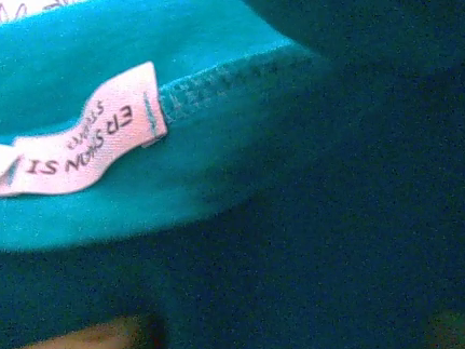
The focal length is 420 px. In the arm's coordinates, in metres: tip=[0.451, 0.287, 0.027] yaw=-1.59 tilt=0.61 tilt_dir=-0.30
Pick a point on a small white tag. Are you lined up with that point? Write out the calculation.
Small white tag: pixel (122, 121)
Going straight down, the gripper lands at: (288, 327)
Error right in the picture ~ -0.037 m
Error up in the picture ~ 0.046 m
Picture right, in the arm's axes = (cos(yaw), sin(yaw)) = (cos(-1.59), sin(-1.59)) = (-0.019, -1.000)
Picture up, in the arm's axes = (-sin(yaw), cos(yaw)) = (1.000, -0.019)
Move = error right * picture right + error up * picture up = -0.037 * (-0.019, -1.000) + 0.046 * (1.000, -0.019) = (0.047, 0.036) m
Target = tip + move = (0.451, 0.287) + (0.047, 0.036) = (0.498, 0.323) m
Length of the move = sqrt(0.047**2 + 0.036**2) = 0.059 m
Lined up (within 0.02 m)? 0.059 >= 0.02, so no
